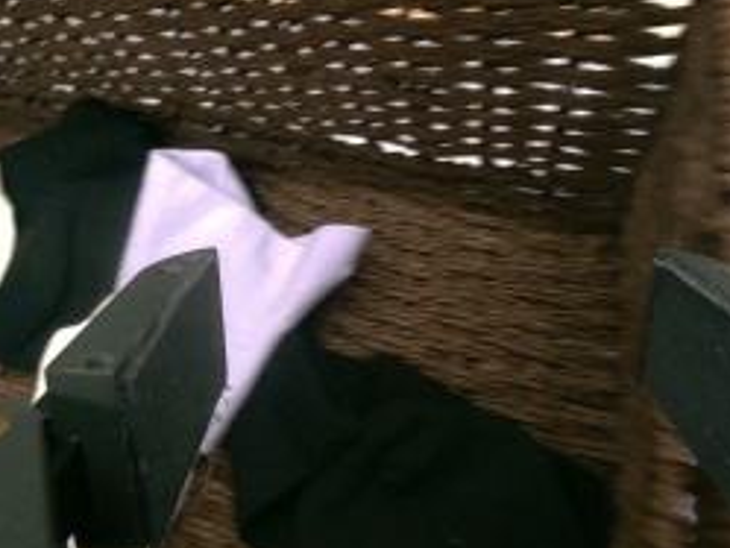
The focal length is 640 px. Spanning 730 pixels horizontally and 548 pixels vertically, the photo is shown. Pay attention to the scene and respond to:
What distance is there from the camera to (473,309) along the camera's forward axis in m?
0.247

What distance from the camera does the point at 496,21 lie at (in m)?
0.205

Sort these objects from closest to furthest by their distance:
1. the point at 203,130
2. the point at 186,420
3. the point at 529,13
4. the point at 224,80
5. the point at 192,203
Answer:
1. the point at 186,420
2. the point at 529,13
3. the point at 192,203
4. the point at 224,80
5. the point at 203,130

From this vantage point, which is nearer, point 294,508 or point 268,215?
point 294,508

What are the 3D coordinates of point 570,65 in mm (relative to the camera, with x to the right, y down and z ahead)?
(70, -70, 211)

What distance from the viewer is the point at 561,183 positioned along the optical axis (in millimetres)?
264

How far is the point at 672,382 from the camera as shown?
0.092 metres

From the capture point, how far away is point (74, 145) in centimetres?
27.6

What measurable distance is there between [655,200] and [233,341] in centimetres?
15.0

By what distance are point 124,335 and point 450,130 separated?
0.207 m

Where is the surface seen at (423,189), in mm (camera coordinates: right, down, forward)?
(26, -37, 276)

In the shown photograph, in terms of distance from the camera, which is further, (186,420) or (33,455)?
(186,420)

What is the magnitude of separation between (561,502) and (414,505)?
0.043 metres

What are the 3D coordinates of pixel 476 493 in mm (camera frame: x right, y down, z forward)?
(33, 65, 190)

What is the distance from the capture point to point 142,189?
27.1 cm

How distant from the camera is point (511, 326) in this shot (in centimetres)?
24.1

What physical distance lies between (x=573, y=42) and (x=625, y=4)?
0.021 metres

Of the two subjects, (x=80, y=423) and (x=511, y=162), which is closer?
(x=80, y=423)

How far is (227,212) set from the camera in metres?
0.249

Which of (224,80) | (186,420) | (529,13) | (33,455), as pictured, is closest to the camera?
(33,455)

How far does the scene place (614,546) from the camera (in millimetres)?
188

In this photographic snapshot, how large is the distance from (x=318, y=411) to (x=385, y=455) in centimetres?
2.6

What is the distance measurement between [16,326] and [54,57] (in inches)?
5.11
